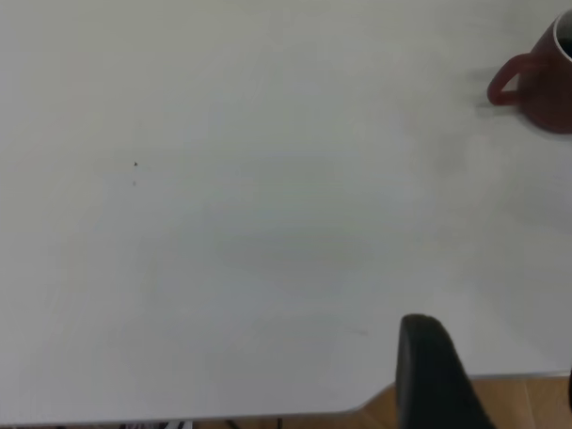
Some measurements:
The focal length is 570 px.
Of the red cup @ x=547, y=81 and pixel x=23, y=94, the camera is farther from pixel x=23, y=94.
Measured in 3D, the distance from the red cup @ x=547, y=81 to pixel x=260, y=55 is 27.3 cm.
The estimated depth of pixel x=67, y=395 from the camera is 45.2 cm.
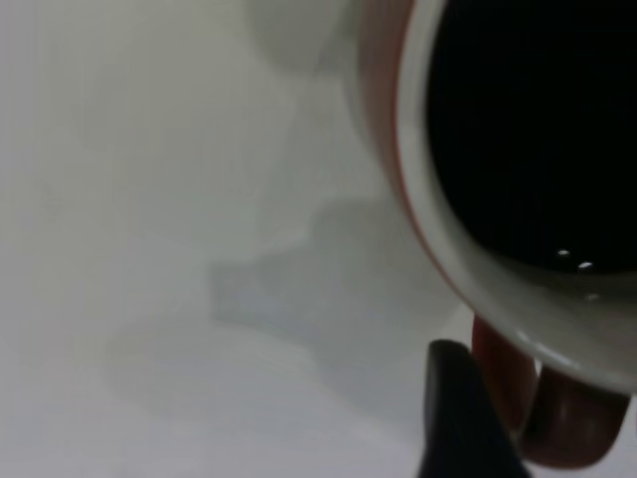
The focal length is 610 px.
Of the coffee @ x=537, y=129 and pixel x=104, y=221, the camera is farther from pixel x=104, y=221.
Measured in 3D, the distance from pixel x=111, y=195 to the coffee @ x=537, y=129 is 12.2 cm.
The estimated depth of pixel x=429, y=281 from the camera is 18.3 cm.
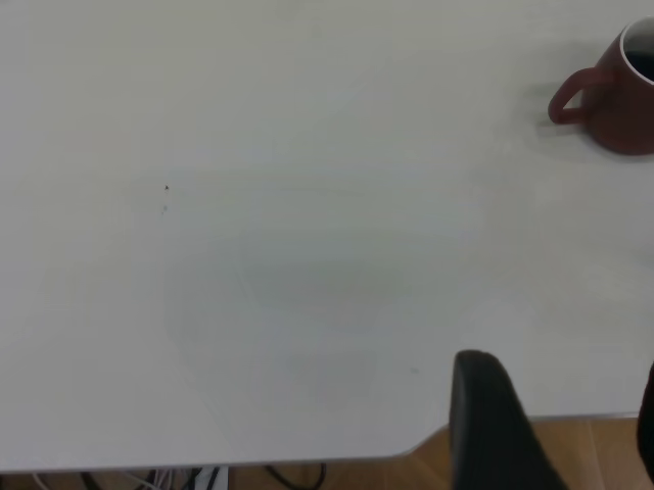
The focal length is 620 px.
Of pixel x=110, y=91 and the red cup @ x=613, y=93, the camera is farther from pixel x=110, y=91.
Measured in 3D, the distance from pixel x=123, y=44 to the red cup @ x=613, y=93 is 44.4 cm.
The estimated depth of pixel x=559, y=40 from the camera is 60.3 cm.
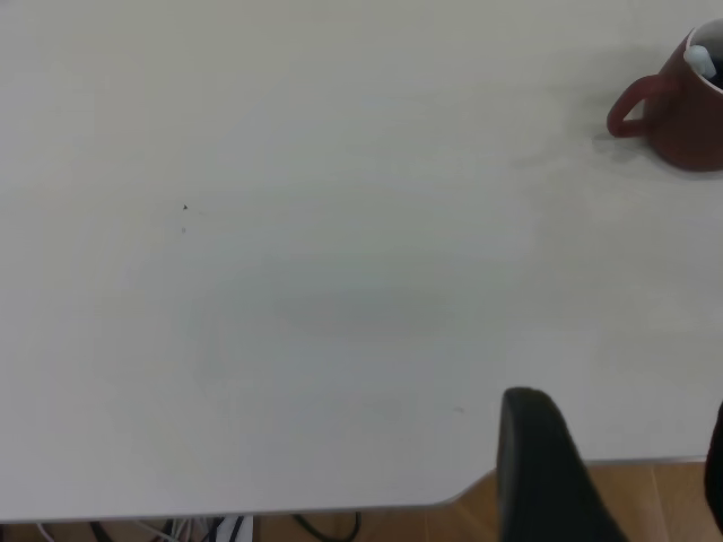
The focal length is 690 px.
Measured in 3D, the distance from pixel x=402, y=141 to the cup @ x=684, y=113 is 20.8 cm.
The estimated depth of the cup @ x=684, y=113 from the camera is 49.9 cm.
